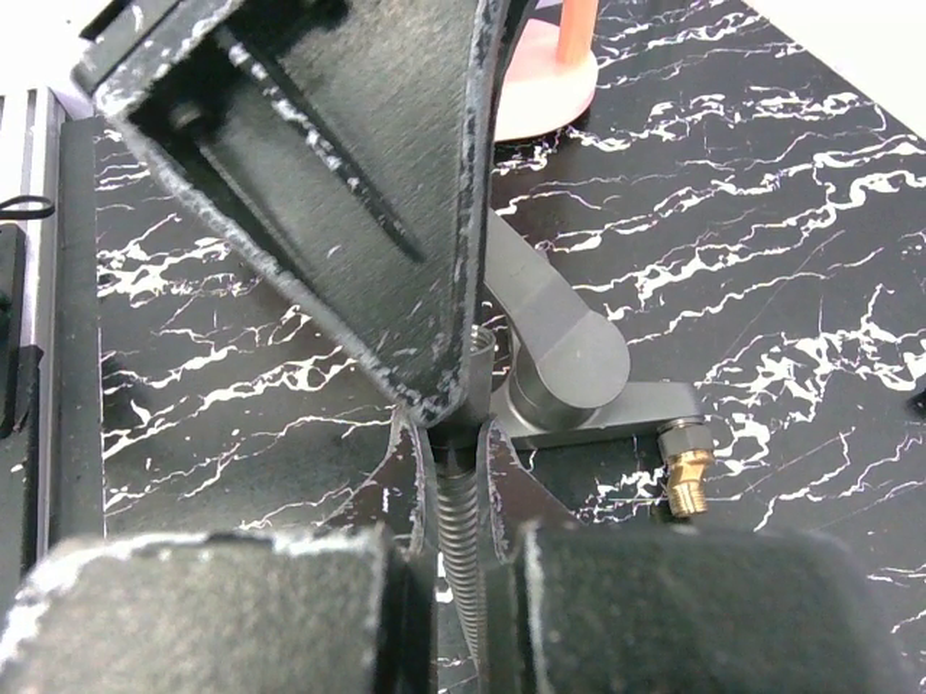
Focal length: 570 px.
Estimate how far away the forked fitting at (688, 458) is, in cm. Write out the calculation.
Actual size ~ 5.1 cm
Endpoints: (682, 420), (697, 513)
Size in the image = sqrt((697 - 682)**2 + (513 - 420)**2) = 94 px
Depth = focal length * actual size / size in the image = 570 * 5.1 / 94 = 30.9 cm
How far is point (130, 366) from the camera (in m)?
0.387
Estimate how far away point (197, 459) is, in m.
0.349
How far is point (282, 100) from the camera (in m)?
0.093
